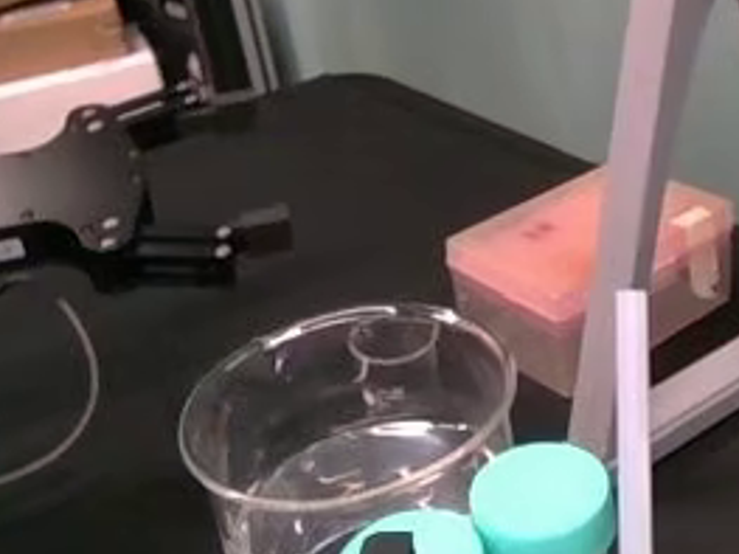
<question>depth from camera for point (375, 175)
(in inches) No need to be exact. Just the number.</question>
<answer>29</answer>
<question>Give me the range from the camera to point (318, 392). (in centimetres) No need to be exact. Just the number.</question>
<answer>37</answer>
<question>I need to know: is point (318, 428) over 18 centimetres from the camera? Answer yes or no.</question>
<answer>Yes</answer>
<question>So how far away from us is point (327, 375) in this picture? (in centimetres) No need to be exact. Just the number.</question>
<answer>37</answer>
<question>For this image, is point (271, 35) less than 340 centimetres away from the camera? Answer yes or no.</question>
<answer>Yes</answer>
